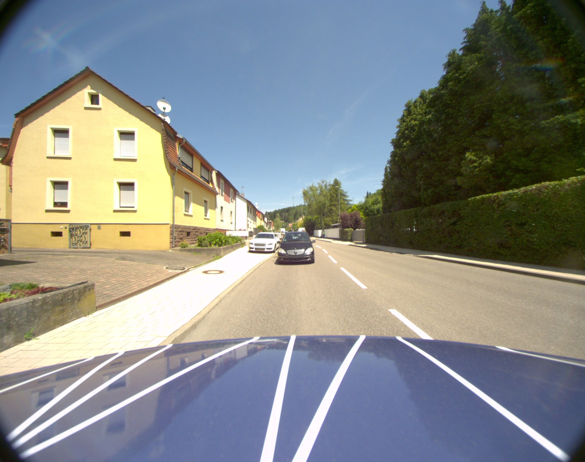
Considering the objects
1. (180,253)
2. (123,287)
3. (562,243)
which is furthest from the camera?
(180,253)

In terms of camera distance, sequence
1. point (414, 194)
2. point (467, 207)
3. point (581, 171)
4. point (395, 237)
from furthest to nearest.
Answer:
point (395, 237) → point (414, 194) → point (467, 207) → point (581, 171)

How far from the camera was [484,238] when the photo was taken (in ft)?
29.7

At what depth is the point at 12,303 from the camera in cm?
318

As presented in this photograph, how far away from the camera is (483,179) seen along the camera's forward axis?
30.8 feet

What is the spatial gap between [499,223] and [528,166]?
249 centimetres

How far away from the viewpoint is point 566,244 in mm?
6450

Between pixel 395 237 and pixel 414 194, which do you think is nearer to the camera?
pixel 414 194

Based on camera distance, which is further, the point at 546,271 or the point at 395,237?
the point at 395,237

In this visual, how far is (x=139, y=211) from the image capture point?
11344 mm

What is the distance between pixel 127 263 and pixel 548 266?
594 inches

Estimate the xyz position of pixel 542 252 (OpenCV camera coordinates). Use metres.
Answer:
(8.64, 0.66, 7.12)

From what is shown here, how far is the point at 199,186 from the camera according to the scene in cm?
1574

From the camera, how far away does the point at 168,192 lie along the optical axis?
11437 millimetres

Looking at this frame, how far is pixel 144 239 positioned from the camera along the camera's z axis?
1128cm

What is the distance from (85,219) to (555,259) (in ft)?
67.4

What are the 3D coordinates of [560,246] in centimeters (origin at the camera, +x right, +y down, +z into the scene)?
(855, 41, 659)

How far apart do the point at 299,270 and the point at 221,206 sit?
15.2m

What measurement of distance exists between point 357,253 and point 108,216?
15178 millimetres

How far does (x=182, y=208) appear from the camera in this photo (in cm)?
1298

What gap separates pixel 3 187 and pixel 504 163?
96.9 feet

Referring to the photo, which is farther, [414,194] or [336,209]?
[336,209]

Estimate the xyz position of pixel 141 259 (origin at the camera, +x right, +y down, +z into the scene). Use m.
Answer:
(-6.56, 1.12, 8.88)
